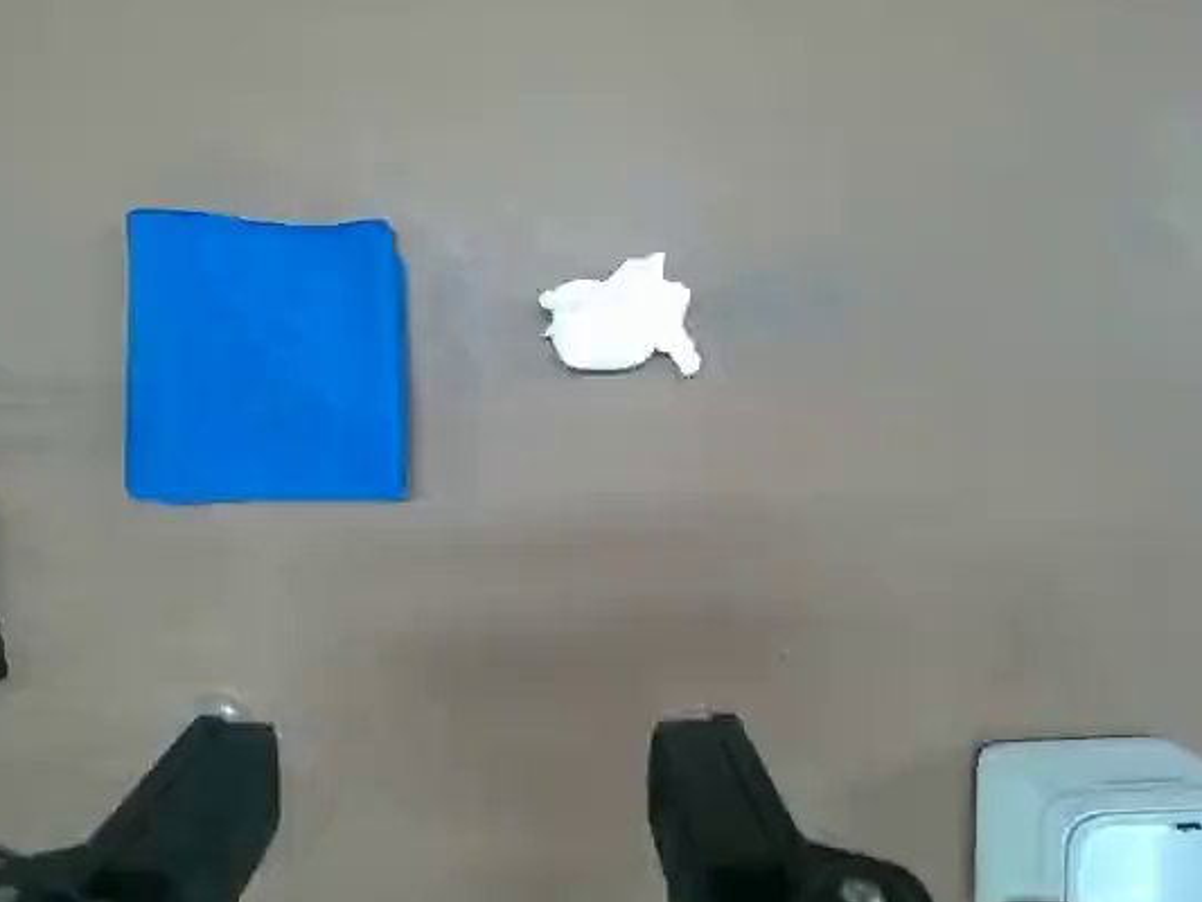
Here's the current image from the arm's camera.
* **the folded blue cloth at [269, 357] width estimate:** 0.185 meters.
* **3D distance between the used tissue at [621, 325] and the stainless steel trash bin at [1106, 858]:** 0.463 meters.
